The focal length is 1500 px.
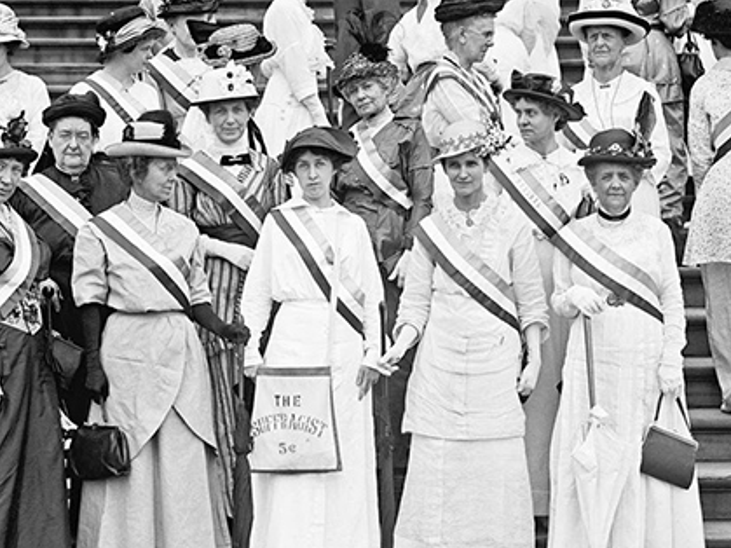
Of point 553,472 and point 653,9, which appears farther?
point 653,9

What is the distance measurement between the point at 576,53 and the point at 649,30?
2665 millimetres

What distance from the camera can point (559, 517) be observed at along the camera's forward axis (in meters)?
6.41

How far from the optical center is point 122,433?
6300 millimetres

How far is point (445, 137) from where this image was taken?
20.5 feet

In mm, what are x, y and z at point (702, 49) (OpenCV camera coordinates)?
(2059, -1371, 9178)

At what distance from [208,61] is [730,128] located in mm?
2661

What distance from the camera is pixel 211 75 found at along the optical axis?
679cm

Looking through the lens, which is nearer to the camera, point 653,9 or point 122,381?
point 122,381

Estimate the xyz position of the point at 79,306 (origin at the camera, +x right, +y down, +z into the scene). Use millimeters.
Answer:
(-1205, 136, 6323)

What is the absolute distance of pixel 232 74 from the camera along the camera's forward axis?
6823 mm

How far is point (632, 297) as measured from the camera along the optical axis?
6.30 metres

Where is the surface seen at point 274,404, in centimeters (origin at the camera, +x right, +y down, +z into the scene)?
(-38, 54, 630)

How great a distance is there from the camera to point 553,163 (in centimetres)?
679

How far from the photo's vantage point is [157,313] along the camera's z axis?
637 cm

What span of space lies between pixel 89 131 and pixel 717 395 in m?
3.38

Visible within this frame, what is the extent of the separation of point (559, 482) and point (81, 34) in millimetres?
6309

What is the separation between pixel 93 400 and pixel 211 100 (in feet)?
4.82

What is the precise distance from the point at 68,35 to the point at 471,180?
5.77 m

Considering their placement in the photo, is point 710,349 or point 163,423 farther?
point 710,349

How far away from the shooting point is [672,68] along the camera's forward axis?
8.34 meters
